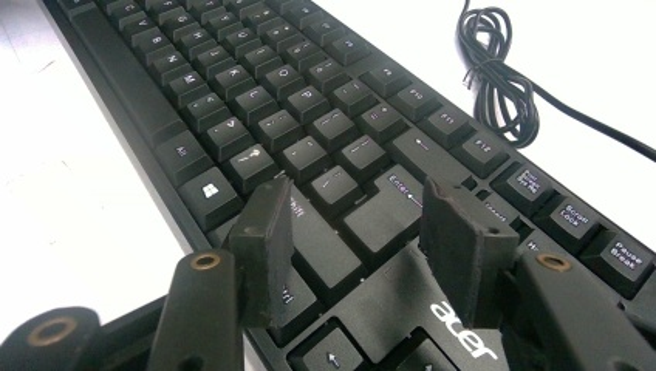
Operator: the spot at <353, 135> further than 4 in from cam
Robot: yes
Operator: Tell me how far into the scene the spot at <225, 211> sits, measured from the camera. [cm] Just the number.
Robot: 12.3
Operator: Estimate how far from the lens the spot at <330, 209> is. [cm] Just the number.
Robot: 12.3
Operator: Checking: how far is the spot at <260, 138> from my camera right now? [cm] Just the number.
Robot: 14.3
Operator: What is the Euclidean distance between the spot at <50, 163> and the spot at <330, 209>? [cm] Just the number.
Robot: 13.2
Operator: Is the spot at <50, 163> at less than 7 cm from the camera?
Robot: no
